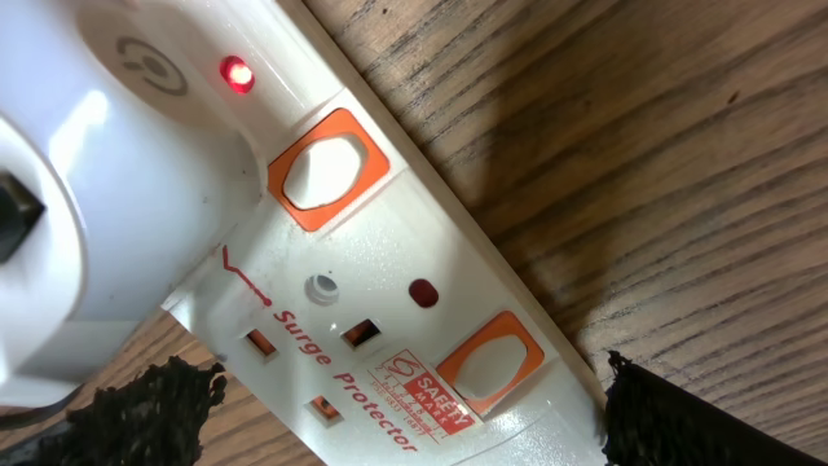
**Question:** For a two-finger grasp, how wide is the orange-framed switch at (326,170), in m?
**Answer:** I'd put it at 0.021 meters.

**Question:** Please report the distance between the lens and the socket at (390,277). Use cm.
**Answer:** About 8.6 centimeters from the camera.

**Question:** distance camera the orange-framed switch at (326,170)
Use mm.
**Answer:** The orange-framed switch at (326,170) sits about 80 millimeters away.

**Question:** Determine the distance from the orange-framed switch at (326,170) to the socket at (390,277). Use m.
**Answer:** They're about 0.025 meters apart.

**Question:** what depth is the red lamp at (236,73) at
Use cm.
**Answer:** It's roughly 7.5 centimeters from the lens.

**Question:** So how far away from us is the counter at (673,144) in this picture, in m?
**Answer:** Roughly 0.092 meters.

